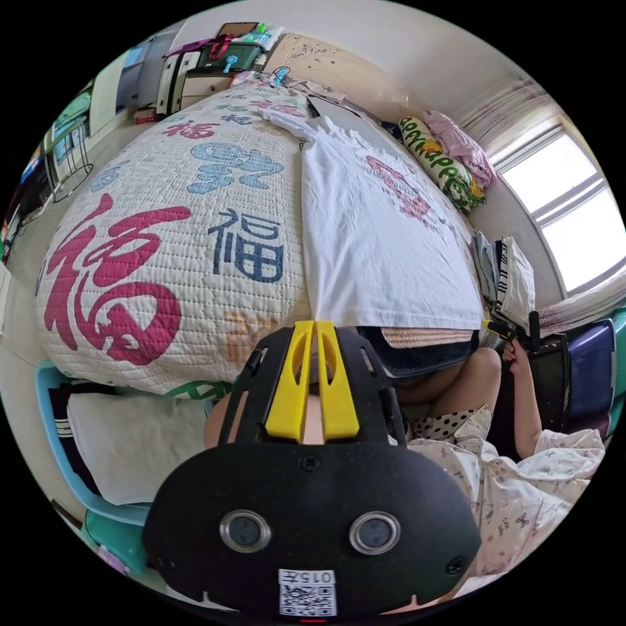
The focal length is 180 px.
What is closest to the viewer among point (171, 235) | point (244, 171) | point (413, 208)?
point (171, 235)

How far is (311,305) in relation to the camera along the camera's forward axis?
0.754ft

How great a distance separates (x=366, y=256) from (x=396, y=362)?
0.19m

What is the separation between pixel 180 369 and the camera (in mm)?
190

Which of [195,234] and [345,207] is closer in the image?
[195,234]

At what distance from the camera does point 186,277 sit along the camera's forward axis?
166 mm

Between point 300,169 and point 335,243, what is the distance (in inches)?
8.87

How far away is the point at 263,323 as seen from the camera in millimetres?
212

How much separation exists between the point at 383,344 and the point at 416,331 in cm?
8.9

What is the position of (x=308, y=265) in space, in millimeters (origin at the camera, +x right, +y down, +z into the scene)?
(-9, -70, 232)

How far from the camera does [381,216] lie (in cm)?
35.2

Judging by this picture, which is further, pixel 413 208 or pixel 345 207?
pixel 413 208

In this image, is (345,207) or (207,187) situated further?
(345,207)

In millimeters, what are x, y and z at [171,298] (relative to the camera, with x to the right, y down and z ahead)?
(-154, -22, 158)

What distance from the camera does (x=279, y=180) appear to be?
279 millimetres

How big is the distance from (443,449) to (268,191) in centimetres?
66.3

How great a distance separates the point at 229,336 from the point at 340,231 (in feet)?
0.75

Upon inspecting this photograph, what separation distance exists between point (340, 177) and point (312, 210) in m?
0.18

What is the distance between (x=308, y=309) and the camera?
232 mm

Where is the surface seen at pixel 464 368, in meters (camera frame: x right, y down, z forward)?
(0.518, 0.168, 0.497)

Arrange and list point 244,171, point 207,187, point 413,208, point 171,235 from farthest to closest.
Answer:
1. point 413,208
2. point 244,171
3. point 207,187
4. point 171,235

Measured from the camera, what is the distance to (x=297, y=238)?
0.803 feet

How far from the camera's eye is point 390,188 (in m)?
0.44
